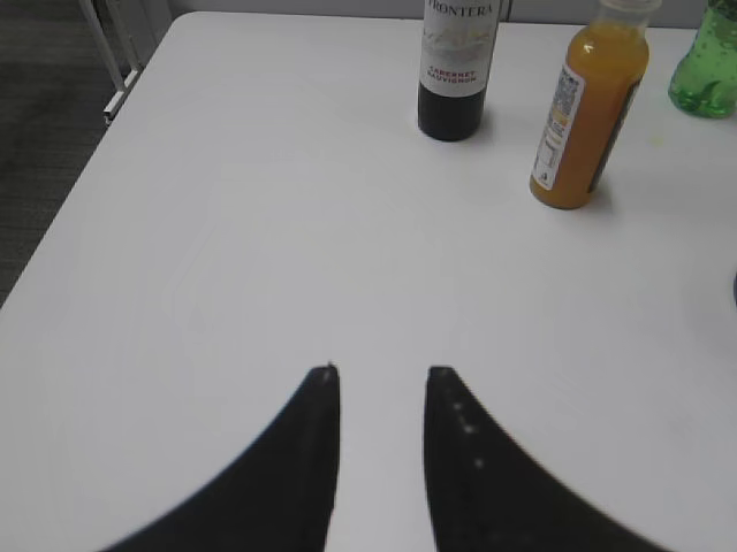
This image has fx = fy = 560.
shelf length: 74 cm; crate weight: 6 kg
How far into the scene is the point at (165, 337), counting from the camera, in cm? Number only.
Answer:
40.4
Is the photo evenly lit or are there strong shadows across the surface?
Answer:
The lighting is soft and fairly even, with no strong shadows across the surface.
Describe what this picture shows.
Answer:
A pale tabletop has a few bottles near its far edge, with two dark gripper fingers reaching in from the bottom of the view.
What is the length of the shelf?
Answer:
The shelf is 74 cm long.
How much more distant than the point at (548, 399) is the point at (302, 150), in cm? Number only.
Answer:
17.2
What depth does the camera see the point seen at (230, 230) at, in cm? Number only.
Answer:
47.0
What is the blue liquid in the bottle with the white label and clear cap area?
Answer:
The liquid in that bottle is orange, not blue.
